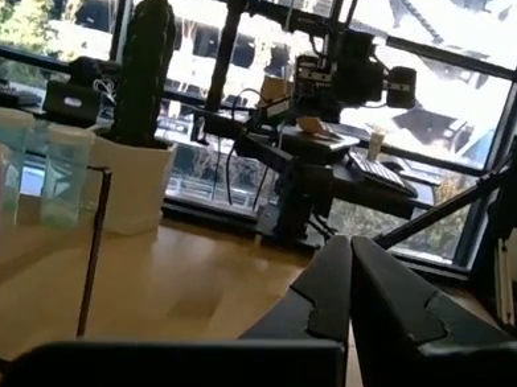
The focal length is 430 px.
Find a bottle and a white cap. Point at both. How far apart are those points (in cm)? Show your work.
Bottle: pixel (70, 139), depth ≈ 26.5 cm
White cap: pixel (11, 118), depth ≈ 27.1 cm
Difference in the image plane ≈ 4.4 cm
Depth difference = 27.1 - 26.5 = 0.6 cm
Total distance = √(difference in the image plane² + depth difference²) = √(4.4² + 0.6²) = 4.4 cm
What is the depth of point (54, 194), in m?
0.274
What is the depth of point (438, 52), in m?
3.351
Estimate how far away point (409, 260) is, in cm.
80.9
